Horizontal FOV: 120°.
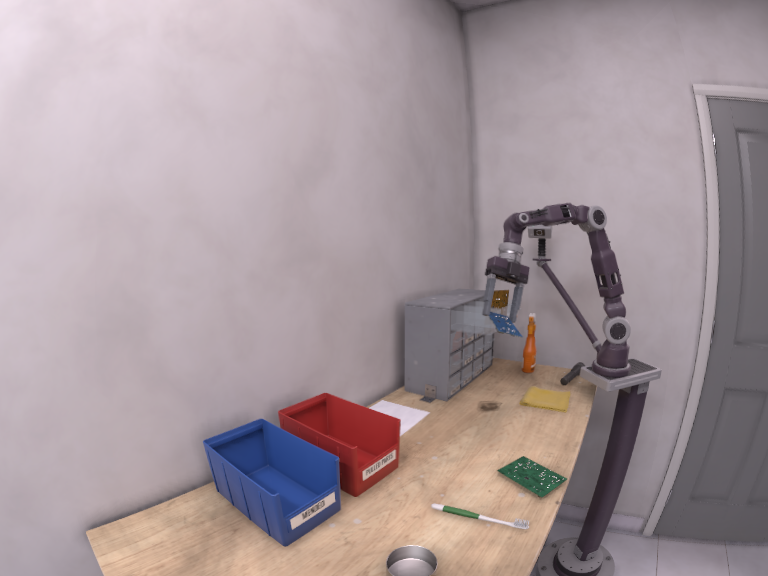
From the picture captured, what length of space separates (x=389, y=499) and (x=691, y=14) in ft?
6.784

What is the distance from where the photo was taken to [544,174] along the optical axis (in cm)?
142.4

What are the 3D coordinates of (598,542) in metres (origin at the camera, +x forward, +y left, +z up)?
(1.046, -0.859, -1.020)

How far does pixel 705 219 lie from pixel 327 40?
4.853 feet

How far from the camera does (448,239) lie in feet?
4.769

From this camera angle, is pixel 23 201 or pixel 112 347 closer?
pixel 23 201

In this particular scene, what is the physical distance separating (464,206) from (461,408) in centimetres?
89.6

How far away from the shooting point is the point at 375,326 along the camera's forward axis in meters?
1.104

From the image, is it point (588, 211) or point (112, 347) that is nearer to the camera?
point (112, 347)

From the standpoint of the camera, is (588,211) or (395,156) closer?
(588,211)

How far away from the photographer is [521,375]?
4.191ft

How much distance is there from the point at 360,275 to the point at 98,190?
0.709 meters

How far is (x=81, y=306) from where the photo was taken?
46.0 centimetres

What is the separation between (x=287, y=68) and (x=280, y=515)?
3.043 ft

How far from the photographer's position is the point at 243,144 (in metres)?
0.695

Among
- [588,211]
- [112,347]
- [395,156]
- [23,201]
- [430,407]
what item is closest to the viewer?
[23,201]

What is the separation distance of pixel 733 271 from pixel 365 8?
1649mm

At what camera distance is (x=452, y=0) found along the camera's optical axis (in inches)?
55.47

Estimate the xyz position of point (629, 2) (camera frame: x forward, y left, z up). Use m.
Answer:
(1.016, -1.089, 1.266)

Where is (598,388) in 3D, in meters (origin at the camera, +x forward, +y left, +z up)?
(1.368, -0.931, -0.436)

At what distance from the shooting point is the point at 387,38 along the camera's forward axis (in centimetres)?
105.0

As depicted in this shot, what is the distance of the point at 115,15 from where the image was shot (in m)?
0.410

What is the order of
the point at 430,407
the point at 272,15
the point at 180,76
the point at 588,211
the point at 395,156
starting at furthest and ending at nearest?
the point at 395,156 → the point at 430,407 → the point at 588,211 → the point at 272,15 → the point at 180,76
